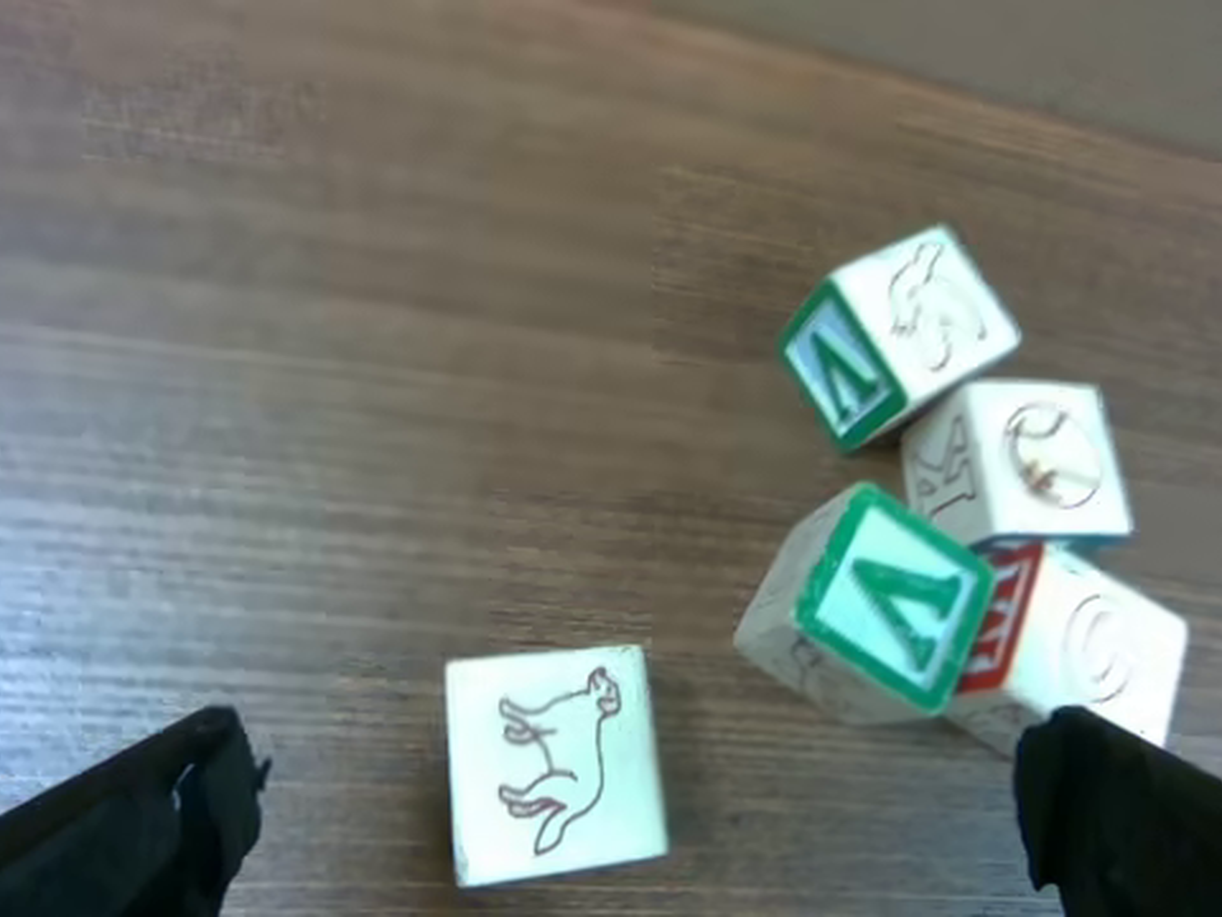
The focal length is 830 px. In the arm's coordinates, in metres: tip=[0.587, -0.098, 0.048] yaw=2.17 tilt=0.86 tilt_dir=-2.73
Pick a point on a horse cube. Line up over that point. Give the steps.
Horse cube: pixel (553, 739)
Spot straight below the gripper: (604, 760)
Error right in the image ≈ -0.008 m
Error up in the image ≈ 0.003 m
Image right, in the arm's axes = (cos(yaw), sin(yaw)) = (cos(2.17), sin(2.17)) = (-0.564, 0.826)
Image up, in the arm's axes = (-sin(yaw), cos(yaw)) = (-0.826, -0.564)
Move = error right × image right + error up × image up = -0.008 × (-0.564, 0.826) + 0.003 × (-0.826, -0.564) = (0.002, -0.008) m
New position = tip + move = (0.587, -0.098) + (0.002, -0.008) = (0.589, -0.106) m
Length of the move = √(0.002² + (-0.008)²) = 0.008 m
Lined up before moving (within 0.02 m)? 0.008 < 0.02, so yes
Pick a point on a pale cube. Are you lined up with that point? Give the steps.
Pale cube: pixel (1011, 462)
Spot straight below the gripper: (604, 760)
Error right in the image ≈ 0.075 m
Error up in the image ≈ 0.053 m
Image right, in the arm's axes = (cos(yaw), sin(yaw)) = (cos(2.17), sin(2.17)) = (-0.564, 0.826)
Image up, in the arm's axes = (-sin(yaw), cos(yaw)) = (-0.826, -0.564)
Move = error right × image right + error up × image up = 0.075 × (-0.564, 0.826) + 0.053 × (-0.826, -0.564) = (-0.086, 0.032) m
New position = tip + move = (0.587, -0.098) + (-0.086, 0.032) = (0.501, -0.066) m
Length of the move = √((-0.086)² + 0.032²) = 0.092 m
Lined up (within 0.02 m)? 0.092 ≥ 0.02, so no
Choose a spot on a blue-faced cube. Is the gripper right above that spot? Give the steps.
Blue-faced cube: pixel (902, 327)
Spot straight below the gripper: (604, 760)
Error right in the image ≈ 0.055 m
Error up in the image ≈ 0.079 m
Image right, in the arm's axes = (cos(yaw), sin(yaw)) = (cos(2.17), sin(2.17)) = (-0.564, 0.826)
Image up, in the arm's axes = (-sin(yaw), cos(yaw)) = (-0.826, -0.564)
Move = error right × image right + error up × image up = 0.055 × (-0.564, 0.826) + 0.079 × (-0.826, -0.564) = (-0.096, 0.001) m
New position = tip + move = (0.587, -0.098) + (-0.096, 0.001) = (0.491, -0.097) m
Length of the move = √((-0.096)² + 0.001²) = 0.096 m
Lined up (within 0.02 m)? 0.096 ≥ 0.02, so no
